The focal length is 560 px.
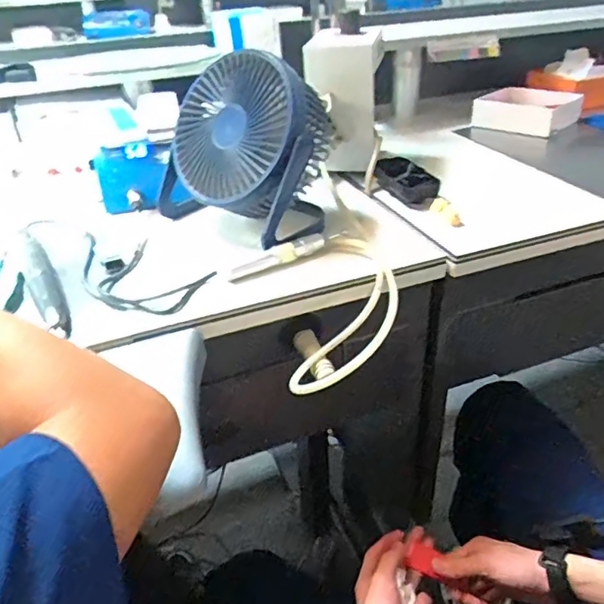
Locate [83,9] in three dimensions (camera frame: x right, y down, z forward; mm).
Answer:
(-753, -1009, 1931)

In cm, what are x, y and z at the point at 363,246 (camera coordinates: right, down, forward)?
(6.4, -5.7, 57.3)

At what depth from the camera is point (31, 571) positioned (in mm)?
243

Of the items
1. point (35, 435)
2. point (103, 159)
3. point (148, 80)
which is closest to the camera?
point (35, 435)

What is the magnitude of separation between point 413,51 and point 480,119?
16.2 cm

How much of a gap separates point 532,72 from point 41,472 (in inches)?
44.33

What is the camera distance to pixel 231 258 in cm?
58.9

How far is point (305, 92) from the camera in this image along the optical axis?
0.558 m

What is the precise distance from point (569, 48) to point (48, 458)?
3.929 ft

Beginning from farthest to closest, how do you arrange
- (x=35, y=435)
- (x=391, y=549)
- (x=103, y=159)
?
(x=103, y=159), (x=391, y=549), (x=35, y=435)

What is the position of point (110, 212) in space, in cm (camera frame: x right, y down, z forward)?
(-23.1, -10.9, 67.6)

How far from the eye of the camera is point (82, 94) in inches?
30.44

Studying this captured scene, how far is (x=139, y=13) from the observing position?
1.942 metres

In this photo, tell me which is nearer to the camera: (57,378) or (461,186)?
(57,378)

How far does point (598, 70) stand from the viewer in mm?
1073

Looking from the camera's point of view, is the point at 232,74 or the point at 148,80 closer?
the point at 232,74

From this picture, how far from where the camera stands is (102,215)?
0.666 metres

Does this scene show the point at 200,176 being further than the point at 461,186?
No

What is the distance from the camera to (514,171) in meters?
0.806

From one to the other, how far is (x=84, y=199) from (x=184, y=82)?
0.747ft

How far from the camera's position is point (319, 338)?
56.3 cm

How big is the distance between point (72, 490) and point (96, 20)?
80.84 inches

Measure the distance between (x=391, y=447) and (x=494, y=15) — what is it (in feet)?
2.953
